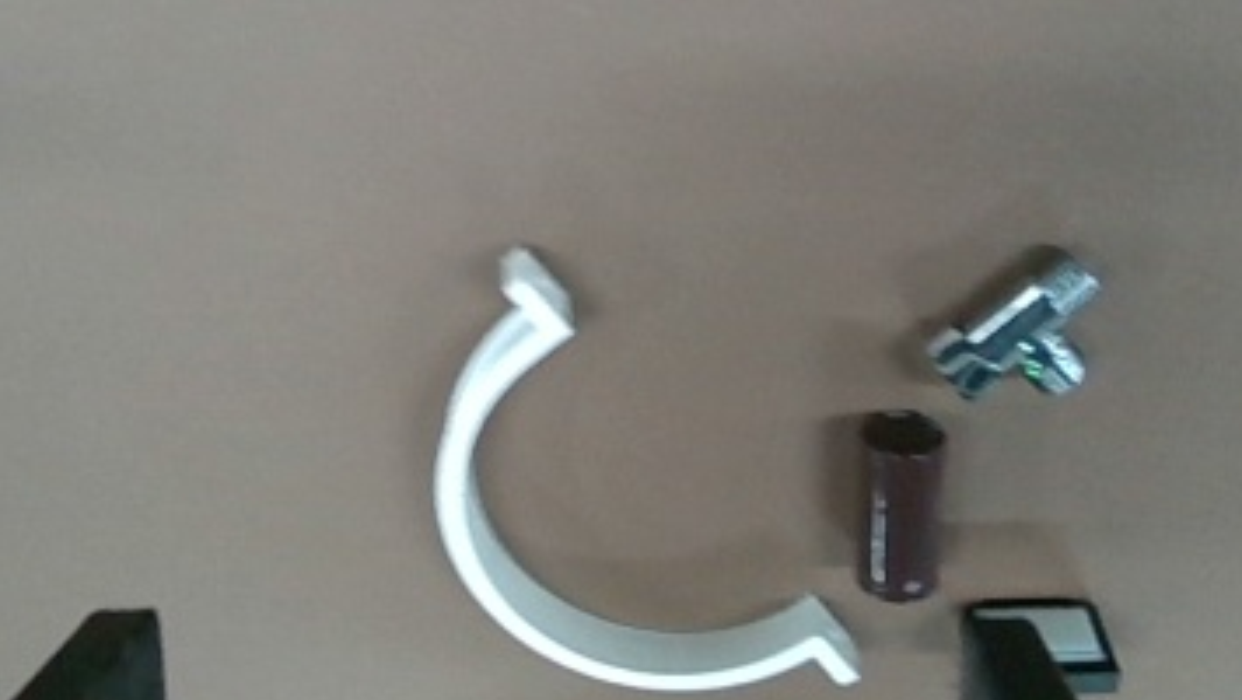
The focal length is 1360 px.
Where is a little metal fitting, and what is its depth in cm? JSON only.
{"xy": [1023, 341], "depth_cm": 44.7}
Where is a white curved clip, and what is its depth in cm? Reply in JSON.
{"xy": [802, 635], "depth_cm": 49.0}
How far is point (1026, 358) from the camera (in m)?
0.451
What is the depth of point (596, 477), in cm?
48.3
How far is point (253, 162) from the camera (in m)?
0.440
